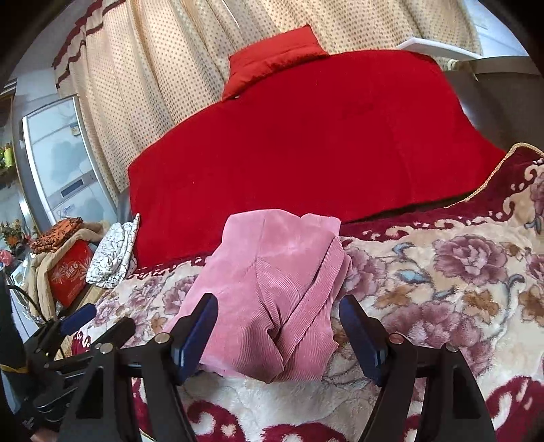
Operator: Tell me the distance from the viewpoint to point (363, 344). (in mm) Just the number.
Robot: 78
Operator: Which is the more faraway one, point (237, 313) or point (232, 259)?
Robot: point (232, 259)
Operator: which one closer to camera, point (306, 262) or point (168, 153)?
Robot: point (306, 262)
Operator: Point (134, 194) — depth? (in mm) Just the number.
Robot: 797
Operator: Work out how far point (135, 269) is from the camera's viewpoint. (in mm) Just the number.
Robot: 737
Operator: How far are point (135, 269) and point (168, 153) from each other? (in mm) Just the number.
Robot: 498
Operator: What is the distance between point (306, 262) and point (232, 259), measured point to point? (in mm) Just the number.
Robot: 115
